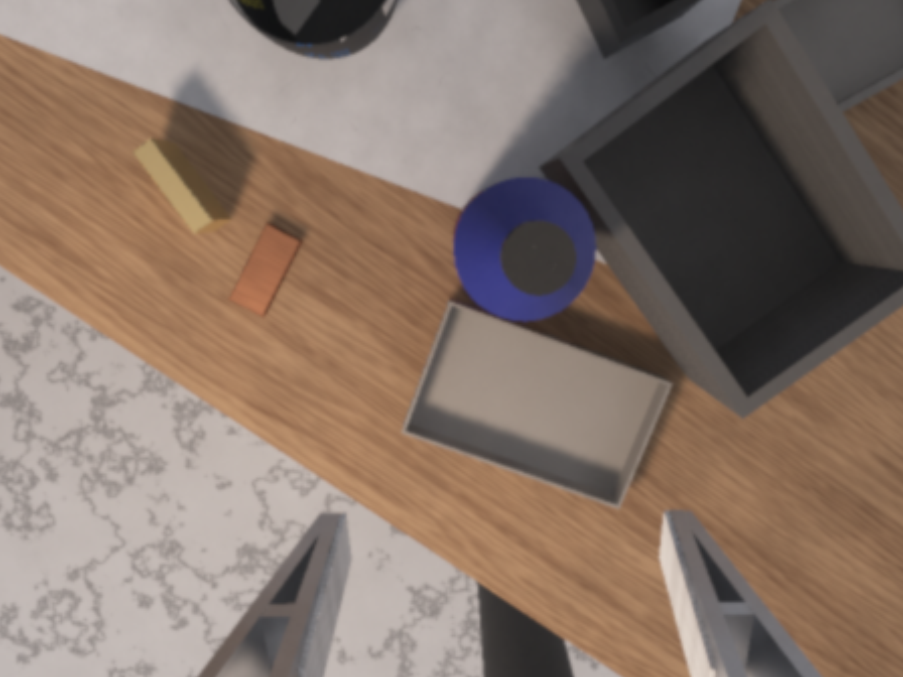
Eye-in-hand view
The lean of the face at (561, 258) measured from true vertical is 90 deg.
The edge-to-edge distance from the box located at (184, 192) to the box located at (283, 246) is 22 millimetres.
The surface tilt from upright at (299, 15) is 90 deg.
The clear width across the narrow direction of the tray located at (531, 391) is 88 millimetres.
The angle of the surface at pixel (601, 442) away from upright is 90 deg.
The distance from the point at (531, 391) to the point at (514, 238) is 240 millimetres.
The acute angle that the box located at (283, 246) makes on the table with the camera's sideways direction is 62 deg.
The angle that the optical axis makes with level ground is 81 deg.
